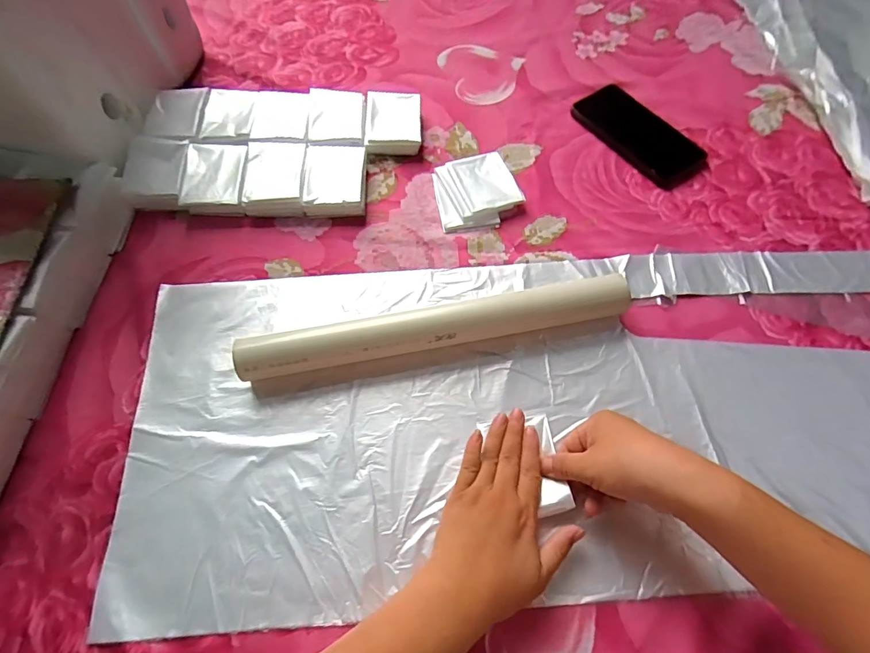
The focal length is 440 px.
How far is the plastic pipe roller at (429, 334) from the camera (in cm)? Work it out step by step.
Endpoints: (234, 362), (630, 293)
True size: about 37.3 cm
Apparent size = sqrt((630 - 234)^2 + (362 - 293)^2) = 402 px
Distance from the camera = focal length * true size / apparent size = 440 * 37.3 / 402 = 40.8 cm
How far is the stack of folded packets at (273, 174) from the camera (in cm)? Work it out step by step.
Endpoints: (274, 142), (274, 217)
True size: about 8.6 cm
Apparent size = 217 - 142 = 75 px
Distance from the camera = focal length * true size / apparent size = 440 * 8.6 / 75 = 50.5 cm
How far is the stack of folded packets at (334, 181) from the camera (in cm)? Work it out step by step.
Endpoints: (334, 145), (334, 217)
True size: about 8.2 cm
Apparent size = 217 - 145 = 72 px
Distance from the camera = focal length * true size / apparent size = 440 * 8.2 / 72 = 50.1 cm
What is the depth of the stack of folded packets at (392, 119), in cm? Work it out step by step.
Endpoints: (392, 92), (392, 155)
True size: about 7.9 cm
Apparent size = 155 - 92 = 63 px
Distance from the camera = focal length * true size / apparent size = 440 * 7.9 / 63 = 55.2 cm
